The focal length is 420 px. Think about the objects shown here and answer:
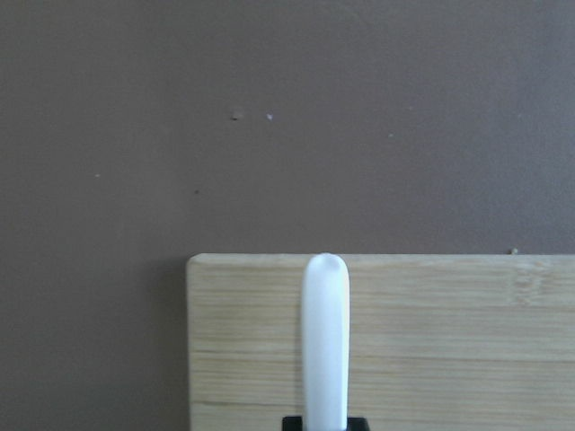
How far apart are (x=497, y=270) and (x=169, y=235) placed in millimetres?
147

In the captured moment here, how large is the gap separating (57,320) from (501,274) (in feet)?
0.680

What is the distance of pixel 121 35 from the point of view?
0.650 feet

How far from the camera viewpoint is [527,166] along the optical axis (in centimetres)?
18.5

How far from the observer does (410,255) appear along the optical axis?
0.177m

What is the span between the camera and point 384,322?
0.175 m

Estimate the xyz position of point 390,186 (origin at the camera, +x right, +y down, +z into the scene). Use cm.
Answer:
(4.7, -1.3, 19.0)

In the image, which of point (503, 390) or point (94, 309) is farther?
point (94, 309)

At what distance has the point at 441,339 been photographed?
0.567 ft

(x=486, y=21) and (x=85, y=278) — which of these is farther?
(x=85, y=278)

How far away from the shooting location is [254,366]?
0.592 ft

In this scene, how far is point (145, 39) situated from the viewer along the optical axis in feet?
0.647

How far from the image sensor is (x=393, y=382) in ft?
0.574

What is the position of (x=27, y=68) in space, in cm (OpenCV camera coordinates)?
(-12.8, -7.1, 20.2)

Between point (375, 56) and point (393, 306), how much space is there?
0.112 metres

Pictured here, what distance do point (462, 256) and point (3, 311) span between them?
22.2 cm

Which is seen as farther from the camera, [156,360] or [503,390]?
[156,360]

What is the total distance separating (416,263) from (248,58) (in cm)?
11.9

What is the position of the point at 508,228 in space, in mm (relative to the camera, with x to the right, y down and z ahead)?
(99, 6, 186)

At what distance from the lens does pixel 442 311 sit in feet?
0.567

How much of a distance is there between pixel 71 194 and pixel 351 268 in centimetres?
14.0
